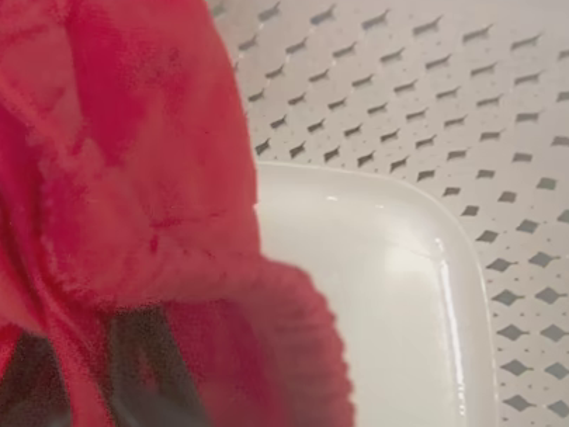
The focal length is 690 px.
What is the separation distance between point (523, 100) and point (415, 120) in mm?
31

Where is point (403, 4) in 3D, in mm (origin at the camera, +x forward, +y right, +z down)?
(183, 27, -50)

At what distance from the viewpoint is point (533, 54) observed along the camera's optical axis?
0.207 m

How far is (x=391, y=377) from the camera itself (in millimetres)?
274

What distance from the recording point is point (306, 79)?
21.6 cm

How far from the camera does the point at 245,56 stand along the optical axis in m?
0.197

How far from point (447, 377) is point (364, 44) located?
14.0cm

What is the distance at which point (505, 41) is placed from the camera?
0.202 m

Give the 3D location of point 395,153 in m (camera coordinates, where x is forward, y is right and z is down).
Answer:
(0.257, 0.036, -0.020)

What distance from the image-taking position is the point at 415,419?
10.83 inches

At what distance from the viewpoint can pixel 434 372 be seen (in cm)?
27.9

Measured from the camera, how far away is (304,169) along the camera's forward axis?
26.2 centimetres

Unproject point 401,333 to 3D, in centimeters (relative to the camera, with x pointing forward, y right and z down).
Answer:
(27.6, 4.2, 4.6)

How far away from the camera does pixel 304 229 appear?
0.870 ft
